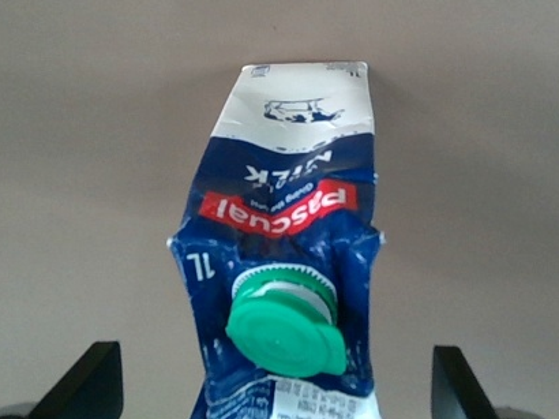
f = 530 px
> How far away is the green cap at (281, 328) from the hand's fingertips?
27 millimetres
